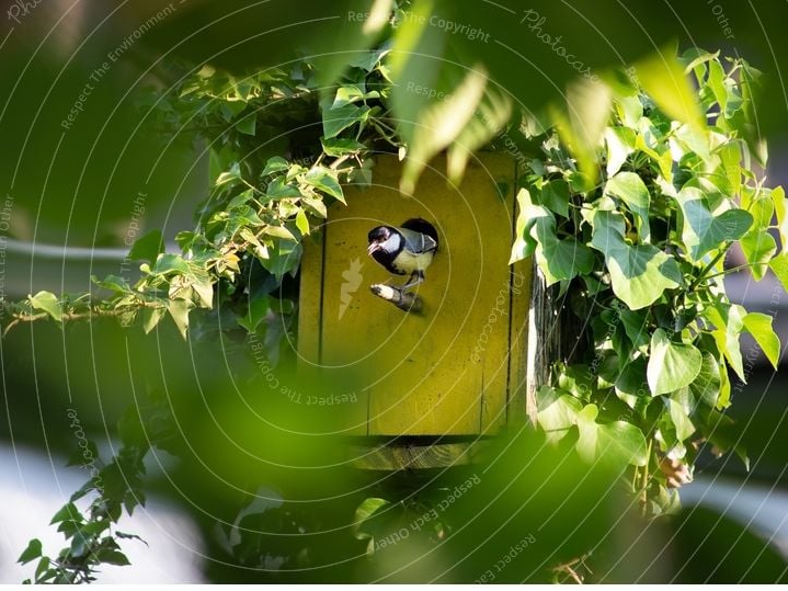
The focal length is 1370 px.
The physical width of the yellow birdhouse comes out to 0.2 m.
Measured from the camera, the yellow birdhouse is 1.3 m away.
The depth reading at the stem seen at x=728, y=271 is 1.3 m.
